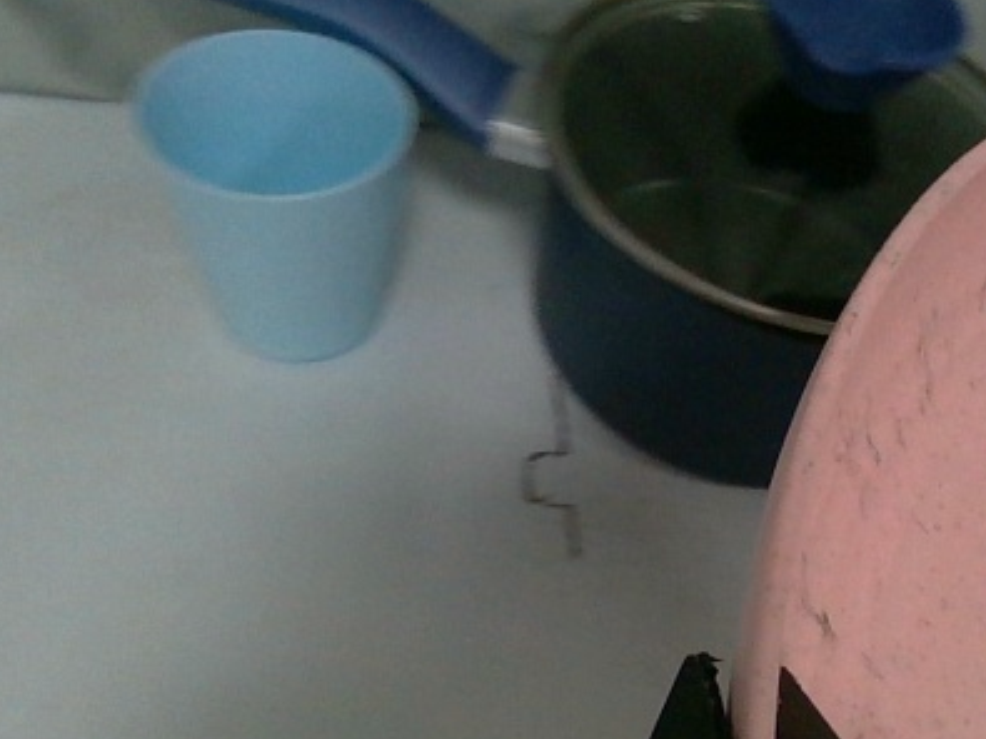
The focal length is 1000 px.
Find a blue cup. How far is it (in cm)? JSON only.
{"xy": [280, 131], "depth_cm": 31.8}
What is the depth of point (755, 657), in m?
0.09
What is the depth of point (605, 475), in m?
0.34
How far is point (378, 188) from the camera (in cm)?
28.3
